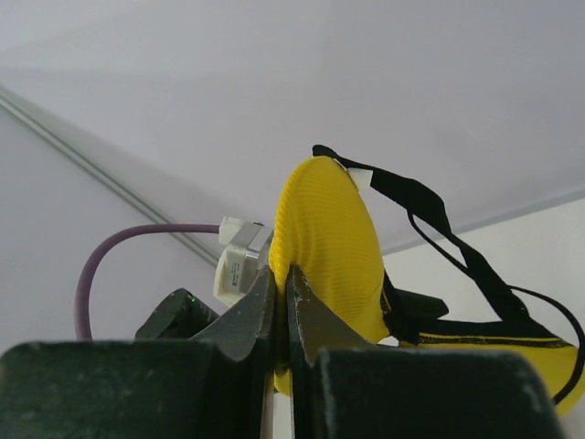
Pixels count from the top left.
1. depth of the point at column 81, row 25
Round it.
63 cm
2. depth of the point at column 201, row 97
Round it.
67 cm
3. depth of the point at column 122, row 246
Round it.
92 cm
4. depth of the point at column 22, row 108
Round it.
85 cm
